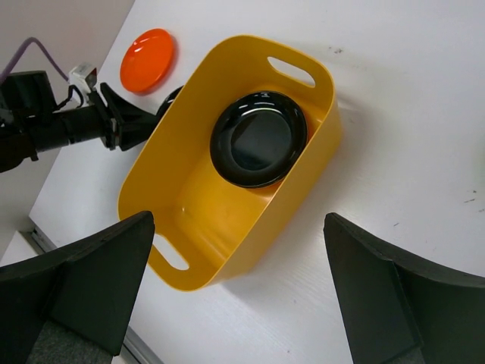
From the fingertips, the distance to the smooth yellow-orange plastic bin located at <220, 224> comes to 32.5 cm.
